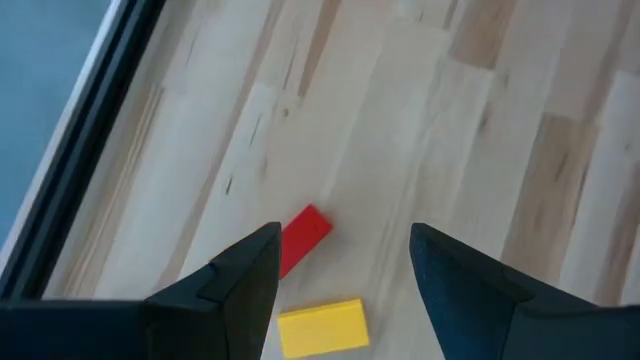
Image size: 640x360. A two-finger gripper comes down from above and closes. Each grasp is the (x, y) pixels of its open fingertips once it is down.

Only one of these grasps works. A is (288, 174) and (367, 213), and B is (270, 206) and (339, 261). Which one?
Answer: B

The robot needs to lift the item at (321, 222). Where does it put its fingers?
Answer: [[279, 214], [322, 259]]

